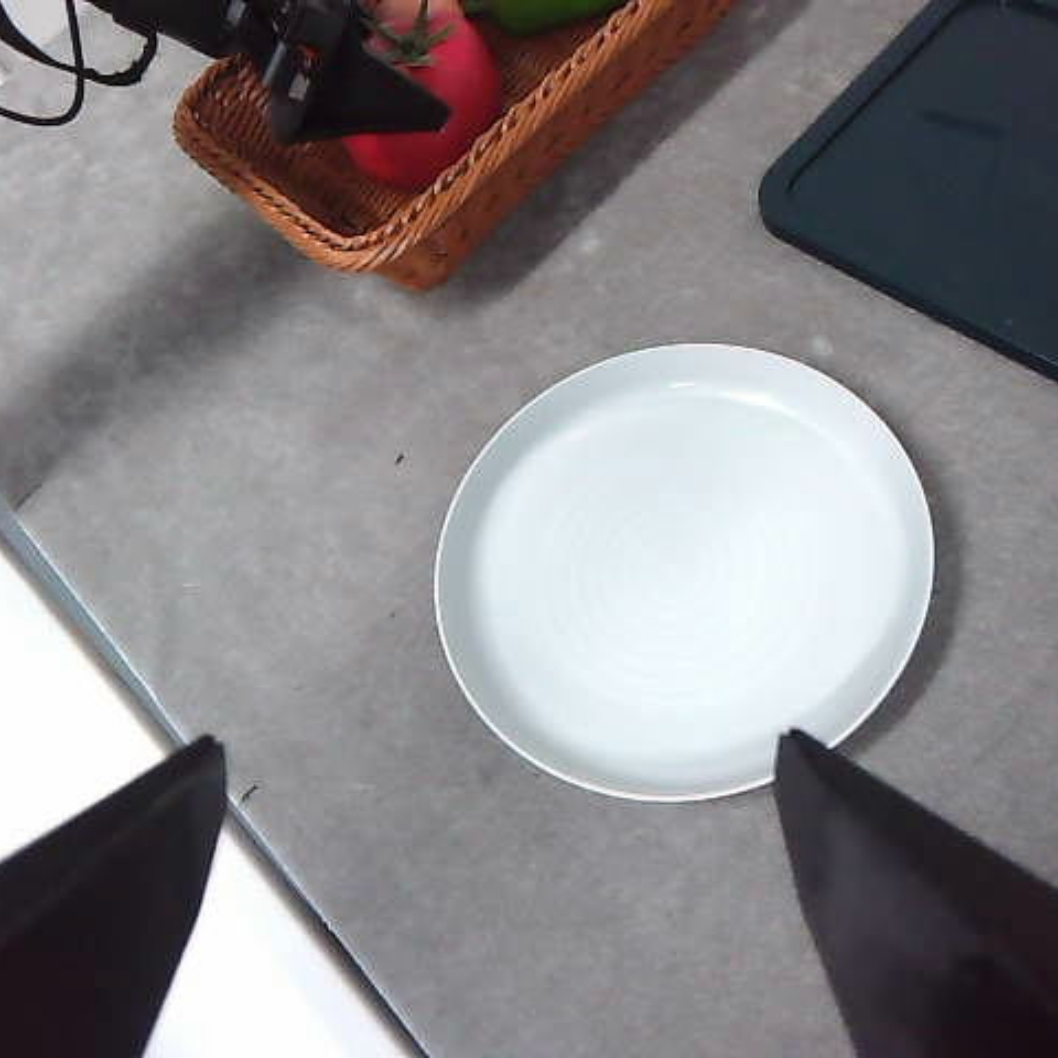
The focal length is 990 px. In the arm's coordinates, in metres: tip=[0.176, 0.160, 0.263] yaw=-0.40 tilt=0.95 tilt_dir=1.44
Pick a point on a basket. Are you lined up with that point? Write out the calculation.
Basket: pixel (441, 221)
Spot straight below the gripper: (760, 982)
Gap right in the image ≈ -0.092 m
Gap up in the image ≈ 0.300 m
Image right, in the arm's axes = (cos(yaw), sin(yaw)) = (cos(-0.40), sin(-0.40)) = (0.921, -0.389)
Image up, in the arm's axes = (-sin(yaw), cos(yaw)) = (0.389, 0.921)
Move = gap right × image right + gap up × image up = -0.092 × (0.921, -0.389) + 0.300 × (0.389, 0.921) = (0.032, 0.312) m
New position = tip + move = (0.176, 0.160) + (0.032, 0.312) = (0.208, 0.472) m
Distance to move = √(0.032² + 0.312²) = 0.314 m
Lined up (within 0.02 m)? 0.314 ≥ 0.02, so no
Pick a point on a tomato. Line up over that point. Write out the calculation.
Tomato: pixel (470, 87)
Spot straight below the gripper: (760, 982)
Gap right in the image ≈ -0.080 m
Gap up in the image ≈ 0.383 m
Image right, in the arm's axes = (cos(yaw), sin(yaw)) = (cos(-0.40), sin(-0.40)) = (0.921, -0.389)
Image up, in the arm's axes = (-sin(yaw), cos(yaw)) = (0.389, 0.921)
Move = gap right × image right + gap up × image up = -0.080 × (0.921, -0.389) + 0.383 × (0.389, 0.921) = (0.075, 0.384) m
New position = tip + move = (0.176, 0.160) + (0.075, 0.384) = (0.251, 0.544) m
Distance to move = √(0.075² + 0.384²) = 0.391 m
Already lined up (within 0.02 m)? 0.391 ≥ 0.02, so no
